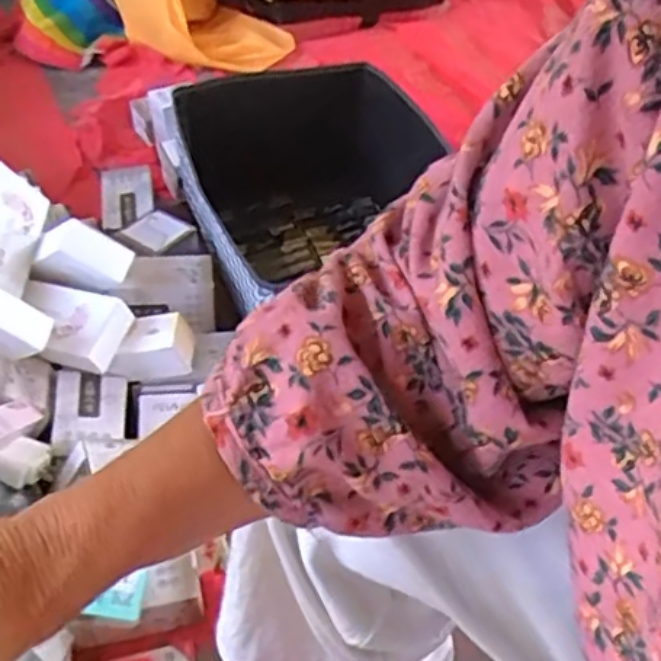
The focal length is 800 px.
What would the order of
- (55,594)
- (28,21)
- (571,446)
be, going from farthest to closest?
(28,21), (571,446), (55,594)

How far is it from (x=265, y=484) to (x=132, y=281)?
0.63 m

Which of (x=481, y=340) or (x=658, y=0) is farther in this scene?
(x=481, y=340)

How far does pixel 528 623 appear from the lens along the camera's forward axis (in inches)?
15.26

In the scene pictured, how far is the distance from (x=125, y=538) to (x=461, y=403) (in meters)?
0.14

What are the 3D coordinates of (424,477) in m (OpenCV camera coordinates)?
(0.037, 0.058, 0.316)

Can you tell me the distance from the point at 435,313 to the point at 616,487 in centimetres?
9.1

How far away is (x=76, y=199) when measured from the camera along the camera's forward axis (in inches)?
47.30

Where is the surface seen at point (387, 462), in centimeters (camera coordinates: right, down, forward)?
(2.2, 5.2, 31.3)

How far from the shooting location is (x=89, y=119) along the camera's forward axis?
52.12 inches

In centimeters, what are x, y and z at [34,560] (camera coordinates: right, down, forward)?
(-9.5, 7.4, 26.6)

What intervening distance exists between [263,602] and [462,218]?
384 mm

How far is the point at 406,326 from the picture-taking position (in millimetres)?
320

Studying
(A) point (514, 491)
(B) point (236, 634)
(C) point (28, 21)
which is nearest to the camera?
(A) point (514, 491)

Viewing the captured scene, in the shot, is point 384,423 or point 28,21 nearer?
point 384,423

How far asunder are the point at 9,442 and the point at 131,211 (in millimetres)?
454

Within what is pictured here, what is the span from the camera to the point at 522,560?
1.274ft

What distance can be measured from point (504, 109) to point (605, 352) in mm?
105

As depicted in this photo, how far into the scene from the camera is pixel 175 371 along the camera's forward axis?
0.89m

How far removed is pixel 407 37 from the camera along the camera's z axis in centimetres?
162.8

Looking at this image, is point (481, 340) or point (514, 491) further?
point (514, 491)

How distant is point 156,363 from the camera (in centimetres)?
87.9

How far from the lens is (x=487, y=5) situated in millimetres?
1781
